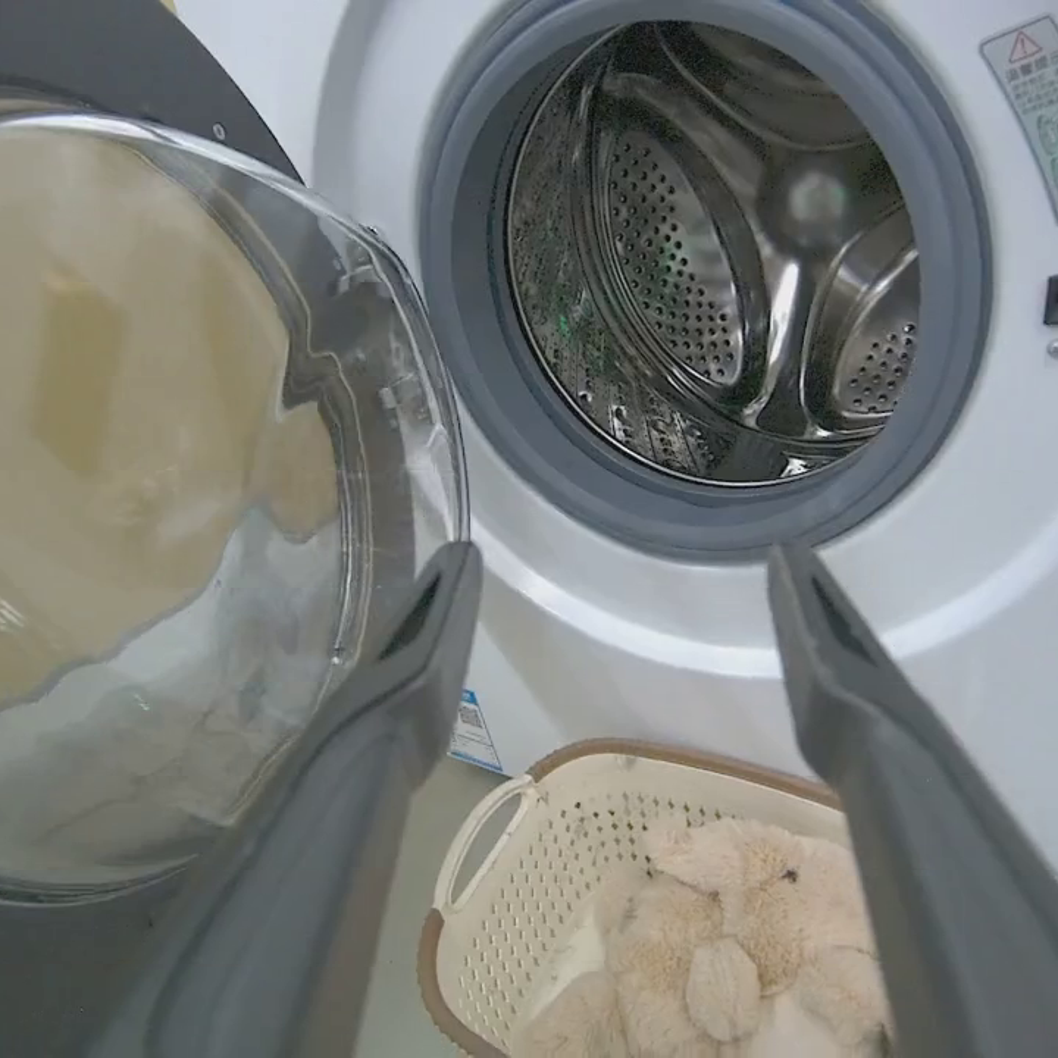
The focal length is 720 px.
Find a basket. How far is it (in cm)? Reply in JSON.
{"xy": [614, 788], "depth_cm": 57.6}
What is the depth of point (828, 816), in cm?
49.0
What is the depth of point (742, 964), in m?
0.416
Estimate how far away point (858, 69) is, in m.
0.297
